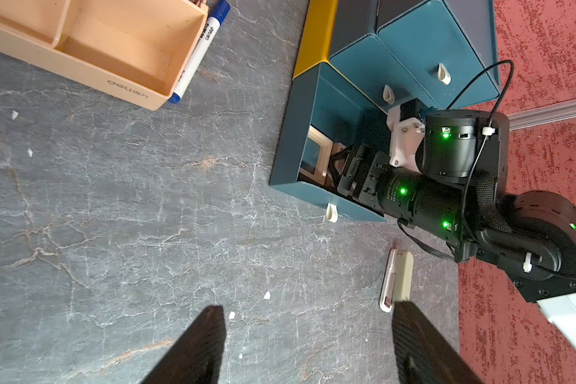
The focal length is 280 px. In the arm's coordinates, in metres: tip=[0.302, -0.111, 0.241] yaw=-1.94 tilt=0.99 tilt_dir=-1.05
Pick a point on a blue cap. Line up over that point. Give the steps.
Blue cap: at (220, 11)
Going straight down, the gripper lands at: (137, 262)
Gap right in the picture: about 0.052 m
Gap up in the picture: about 0.271 m
Picture right, in the arm's axes = (cos(yaw), sin(yaw)) = (cos(-1.94), sin(-1.94)) = (-0.361, -0.933)
Picture up, in the arm's axes = (-sin(yaw), cos(yaw)) = (0.933, -0.361)
Move = gap right * picture right + gap up * picture up = 0.052 * (-0.361, -0.933) + 0.271 * (0.933, -0.361) = (0.234, -0.146) m
Target = tip + move = (0.302, -0.111) + (0.234, -0.146) = (0.536, -0.257) m
Length of the move = sqrt(0.234^2 + (-0.146)^2) = 0.276 m
Lined up already (within 0.02 m)? 0.276 >= 0.02, so no
